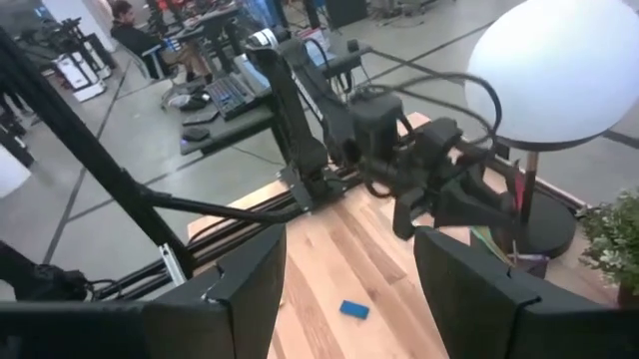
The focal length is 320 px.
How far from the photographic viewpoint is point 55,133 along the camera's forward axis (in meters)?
0.52

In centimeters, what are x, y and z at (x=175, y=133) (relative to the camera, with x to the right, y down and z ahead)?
(-163.6, -54.3, 364.9)

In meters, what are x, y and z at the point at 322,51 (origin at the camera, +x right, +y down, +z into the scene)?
(0.011, -0.479, 1.193)

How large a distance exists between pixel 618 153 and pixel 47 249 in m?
3.95

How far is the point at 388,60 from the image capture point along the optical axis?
359.5cm

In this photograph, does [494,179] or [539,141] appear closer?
[539,141]

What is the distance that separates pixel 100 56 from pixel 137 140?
74.84 inches

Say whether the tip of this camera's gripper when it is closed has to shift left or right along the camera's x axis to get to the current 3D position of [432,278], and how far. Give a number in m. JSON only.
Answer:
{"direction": "right", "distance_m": 0.022}

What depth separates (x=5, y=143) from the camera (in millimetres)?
3790

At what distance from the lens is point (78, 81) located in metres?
4.72

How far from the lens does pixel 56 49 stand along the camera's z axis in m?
4.33

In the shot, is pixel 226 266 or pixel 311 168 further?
pixel 311 168

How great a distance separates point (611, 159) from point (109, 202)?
11.934 feet

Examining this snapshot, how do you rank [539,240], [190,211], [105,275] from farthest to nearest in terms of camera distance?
1. [105,275]
2. [190,211]
3. [539,240]

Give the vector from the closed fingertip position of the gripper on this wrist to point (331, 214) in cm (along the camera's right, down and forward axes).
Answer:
(1.8, 6.3, 67.4)

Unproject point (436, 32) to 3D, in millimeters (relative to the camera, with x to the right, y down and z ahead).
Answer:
(1389, -1770, 3828)

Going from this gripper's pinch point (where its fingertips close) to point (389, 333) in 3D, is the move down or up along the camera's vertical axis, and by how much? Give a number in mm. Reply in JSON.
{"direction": "down", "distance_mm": 234}

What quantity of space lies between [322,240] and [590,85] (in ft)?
1.74

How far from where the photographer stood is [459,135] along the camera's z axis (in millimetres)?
385

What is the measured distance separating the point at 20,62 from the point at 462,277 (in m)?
0.64

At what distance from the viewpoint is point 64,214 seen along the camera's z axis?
114.51 inches

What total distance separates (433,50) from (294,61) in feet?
11.21

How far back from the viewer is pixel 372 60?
12.186ft

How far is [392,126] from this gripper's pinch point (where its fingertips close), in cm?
31.4

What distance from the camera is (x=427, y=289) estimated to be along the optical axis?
9.6 cm

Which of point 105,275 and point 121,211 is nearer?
point 105,275

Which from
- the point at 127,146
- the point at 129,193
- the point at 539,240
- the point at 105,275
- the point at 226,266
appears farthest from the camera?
the point at 127,146
